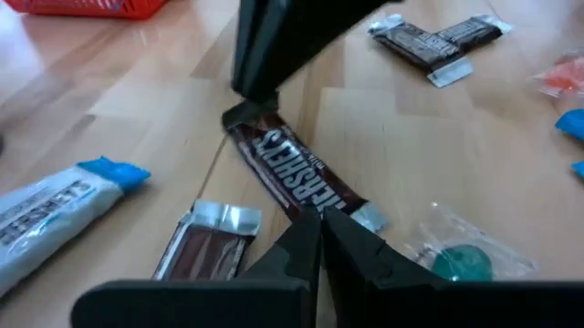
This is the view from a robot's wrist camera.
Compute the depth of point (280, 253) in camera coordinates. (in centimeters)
6.8 cm
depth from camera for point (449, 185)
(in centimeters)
12.9 cm
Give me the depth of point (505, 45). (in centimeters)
21.3 cm
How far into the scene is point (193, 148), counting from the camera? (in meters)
0.147 m
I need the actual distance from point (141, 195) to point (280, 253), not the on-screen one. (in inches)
3.4 in
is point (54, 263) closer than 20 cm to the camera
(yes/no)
yes
